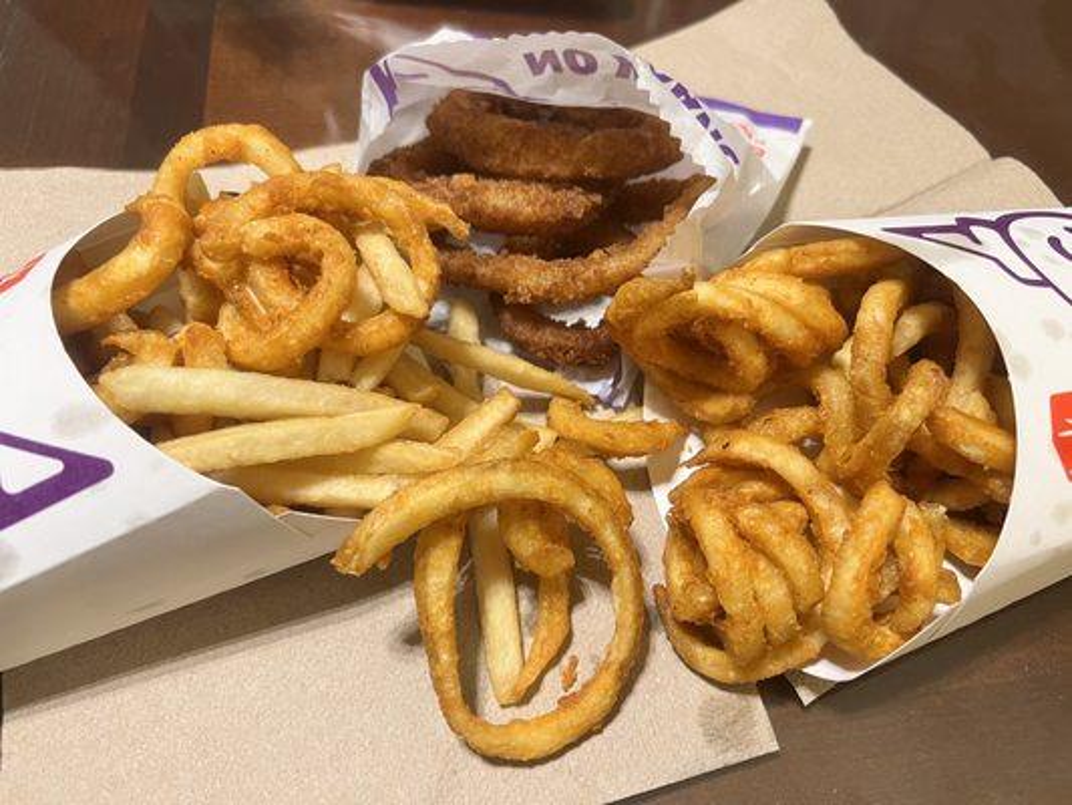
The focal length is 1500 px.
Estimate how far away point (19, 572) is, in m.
0.357
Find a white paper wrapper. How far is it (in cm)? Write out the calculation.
Location: (596, 83)
Endpoints: (379, 63), (773, 200)
Apparent size = sqrt((773 - 379)**2 + (200 - 63)**2) = 417 px
Physical size ~ 12.9 cm
Depth = focal length * physical size / apparent size = 1500 * 12.9 / 417 = 46.4 cm
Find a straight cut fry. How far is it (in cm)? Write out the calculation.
Location: (250, 395)
Endpoints: (101, 383), (447, 423)
Apparent size = sqrt((447 - 101)**2 + (423 - 383)**2) = 348 px
Physical size ~ 8.6 cm
Depth = focal length * physical size / apparent size = 1500 * 8.6 / 348 = 37.1 cm
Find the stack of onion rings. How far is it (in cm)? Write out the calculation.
Location: (548, 208)
Endpoints: (431, 127), (640, 268)
Apparent size = sqrt((640 - 431)**2 + (268 - 127)**2) = 252 px
Physical size ~ 7.7 cm
Depth = focal length * physical size / apparent size = 1500 * 7.7 / 252 = 45.8 cm
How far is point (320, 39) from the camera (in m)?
0.600
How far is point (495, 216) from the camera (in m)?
0.450
